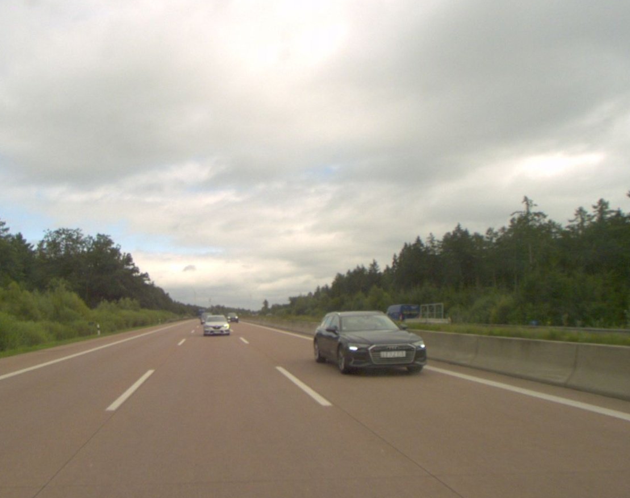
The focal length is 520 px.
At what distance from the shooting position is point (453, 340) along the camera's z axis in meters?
15.0

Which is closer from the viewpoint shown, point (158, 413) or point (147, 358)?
point (158, 413)

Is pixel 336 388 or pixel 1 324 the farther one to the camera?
pixel 1 324

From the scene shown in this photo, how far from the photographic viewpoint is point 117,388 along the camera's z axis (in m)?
10.7

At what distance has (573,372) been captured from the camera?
10335 millimetres

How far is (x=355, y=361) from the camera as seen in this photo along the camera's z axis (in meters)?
16.6

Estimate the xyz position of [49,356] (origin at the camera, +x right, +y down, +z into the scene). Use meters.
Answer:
(-11.12, 4.38, 19.51)

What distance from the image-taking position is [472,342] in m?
14.1

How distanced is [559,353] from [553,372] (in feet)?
1.32

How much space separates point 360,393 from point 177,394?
3680 millimetres

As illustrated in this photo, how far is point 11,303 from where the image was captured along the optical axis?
46.2 metres

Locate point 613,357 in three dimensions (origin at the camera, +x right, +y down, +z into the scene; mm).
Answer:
(4715, 1859, 9533)

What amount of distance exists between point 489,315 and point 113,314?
5470cm

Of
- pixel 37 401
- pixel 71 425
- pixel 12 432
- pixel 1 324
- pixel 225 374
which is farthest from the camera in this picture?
pixel 1 324

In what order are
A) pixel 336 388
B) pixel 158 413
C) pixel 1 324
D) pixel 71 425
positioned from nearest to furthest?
pixel 71 425 → pixel 158 413 → pixel 336 388 → pixel 1 324

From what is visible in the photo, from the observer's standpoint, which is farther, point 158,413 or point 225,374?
point 225,374

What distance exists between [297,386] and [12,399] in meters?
6.04

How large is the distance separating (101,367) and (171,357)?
346 centimetres

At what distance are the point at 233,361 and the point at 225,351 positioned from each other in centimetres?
473

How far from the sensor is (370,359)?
55.8 ft

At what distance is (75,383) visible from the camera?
11644 mm

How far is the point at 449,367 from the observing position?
14662 mm

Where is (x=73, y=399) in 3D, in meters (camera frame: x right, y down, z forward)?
(-4.82, 2.96, 9.28)
